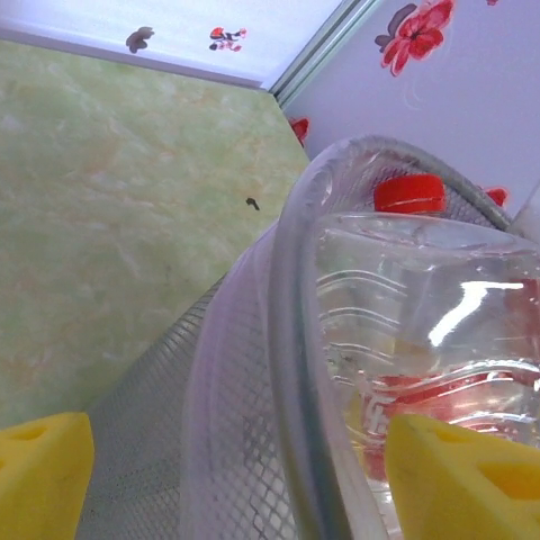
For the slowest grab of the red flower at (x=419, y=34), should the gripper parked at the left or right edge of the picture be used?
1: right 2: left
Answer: 2
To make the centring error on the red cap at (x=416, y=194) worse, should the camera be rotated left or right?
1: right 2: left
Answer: 2
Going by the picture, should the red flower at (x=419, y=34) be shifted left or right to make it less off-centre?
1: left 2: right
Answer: 1
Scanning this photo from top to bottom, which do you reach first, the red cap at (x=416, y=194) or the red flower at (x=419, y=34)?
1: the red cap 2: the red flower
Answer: 2
